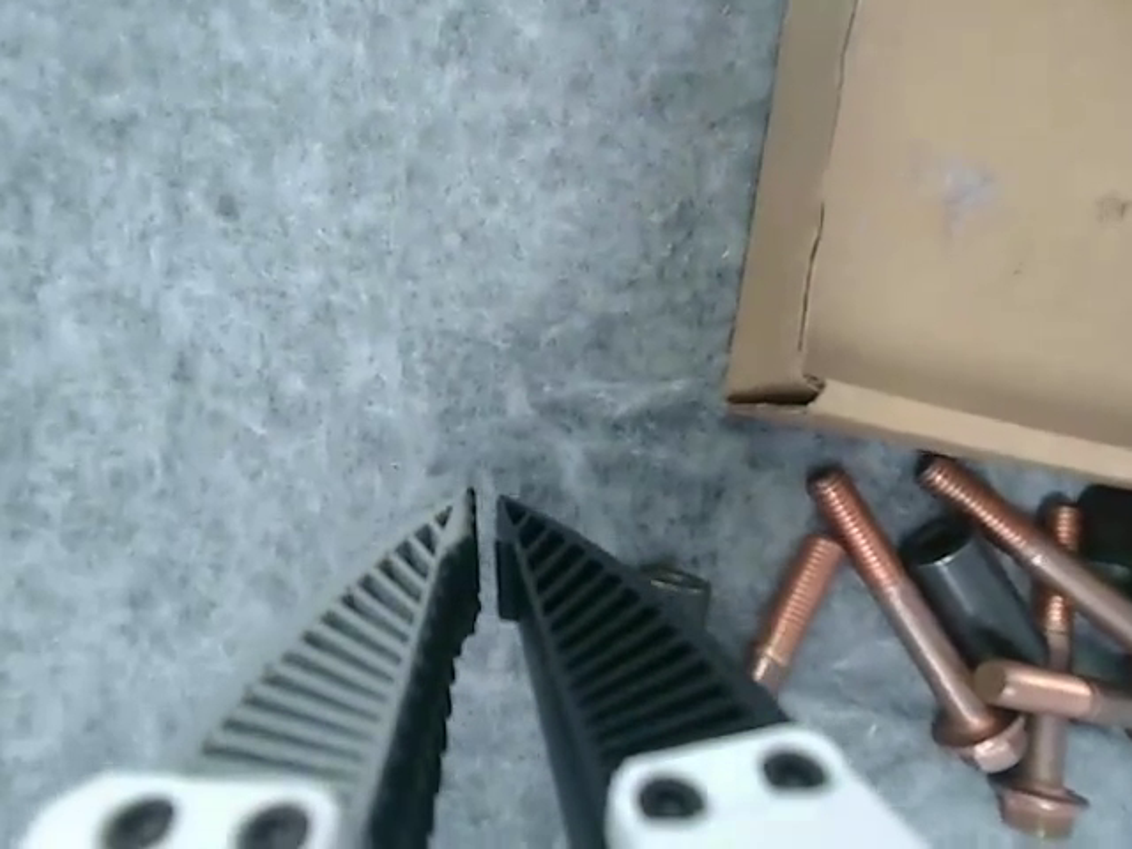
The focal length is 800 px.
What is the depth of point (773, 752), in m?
0.08
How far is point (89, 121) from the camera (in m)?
0.15
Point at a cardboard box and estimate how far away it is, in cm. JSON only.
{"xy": [938, 299], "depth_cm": 17.1}
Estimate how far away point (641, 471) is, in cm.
16.4
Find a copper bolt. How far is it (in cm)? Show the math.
Position in the image: (987, 738)
Opposite edges: (810, 494), (1006, 769)
Span in pixels = sqrt((1006 - 810)^2 + (769 - 494)^2) = 338 px
Real span: about 7.1 cm
Distance = focal length * real span / span in pixels = 800 * 7.1 / 338 = 16.8 cm
